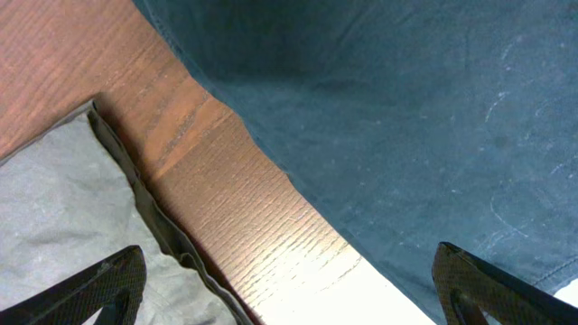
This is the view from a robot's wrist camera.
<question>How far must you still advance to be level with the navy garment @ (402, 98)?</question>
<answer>About 15.0 centimeters</answer>
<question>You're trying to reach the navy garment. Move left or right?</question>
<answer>Right</answer>
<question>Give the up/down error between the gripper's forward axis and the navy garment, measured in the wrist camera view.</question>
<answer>Up: 2.2 centimeters</answer>
